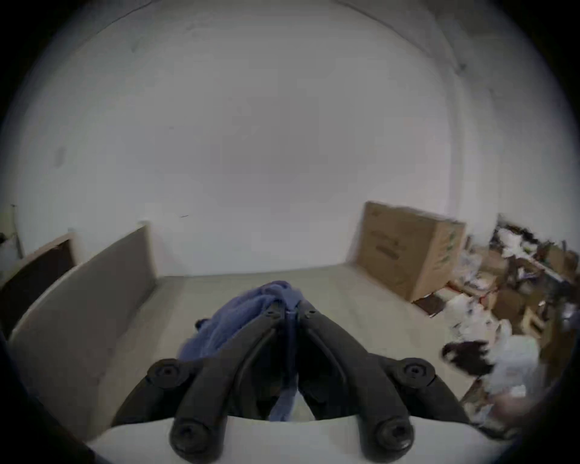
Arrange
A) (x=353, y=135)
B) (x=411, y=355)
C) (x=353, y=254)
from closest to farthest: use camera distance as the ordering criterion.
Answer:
(x=411, y=355)
(x=353, y=135)
(x=353, y=254)

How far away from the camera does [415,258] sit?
2.585 feet

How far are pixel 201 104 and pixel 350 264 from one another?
1.54 meters

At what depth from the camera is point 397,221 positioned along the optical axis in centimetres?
93.0

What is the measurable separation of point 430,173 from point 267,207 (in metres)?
1.71

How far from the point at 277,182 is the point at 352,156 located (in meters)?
0.56

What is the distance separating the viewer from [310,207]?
3.615ft

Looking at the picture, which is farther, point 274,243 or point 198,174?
point 274,243

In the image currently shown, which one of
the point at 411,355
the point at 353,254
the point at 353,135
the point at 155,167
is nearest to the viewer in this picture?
the point at 411,355

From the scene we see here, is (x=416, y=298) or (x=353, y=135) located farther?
(x=353, y=135)

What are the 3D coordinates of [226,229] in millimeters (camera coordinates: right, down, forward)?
(-387, -23, 991)

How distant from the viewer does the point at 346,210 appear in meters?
1.19

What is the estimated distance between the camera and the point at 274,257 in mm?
1128

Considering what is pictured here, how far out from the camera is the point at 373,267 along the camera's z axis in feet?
3.71

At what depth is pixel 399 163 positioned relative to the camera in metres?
1.20

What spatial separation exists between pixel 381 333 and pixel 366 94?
1.57 meters

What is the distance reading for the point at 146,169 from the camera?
745 millimetres

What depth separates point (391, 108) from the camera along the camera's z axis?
102.9 cm

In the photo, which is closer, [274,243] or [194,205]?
[194,205]

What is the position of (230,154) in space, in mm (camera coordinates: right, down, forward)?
(-338, -446, 880)

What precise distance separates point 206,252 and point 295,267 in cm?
60.9

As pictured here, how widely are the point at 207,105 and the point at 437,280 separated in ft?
5.89

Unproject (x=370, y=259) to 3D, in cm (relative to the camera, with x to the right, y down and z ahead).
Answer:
(59.1, 20.0, 117.5)
